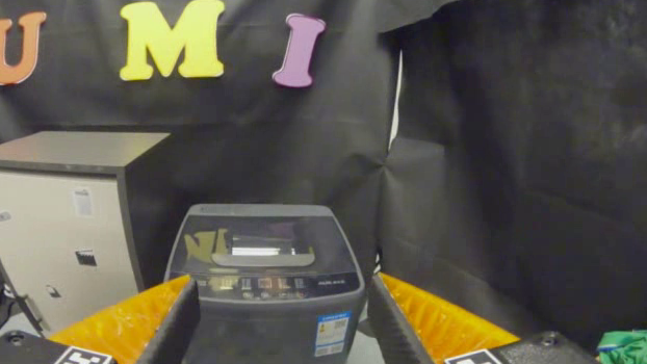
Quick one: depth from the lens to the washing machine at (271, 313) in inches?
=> 22.8
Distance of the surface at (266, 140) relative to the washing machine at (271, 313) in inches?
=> 28.6
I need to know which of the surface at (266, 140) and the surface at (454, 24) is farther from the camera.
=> surface at (266, 140)
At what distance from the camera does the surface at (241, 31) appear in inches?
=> 38.8
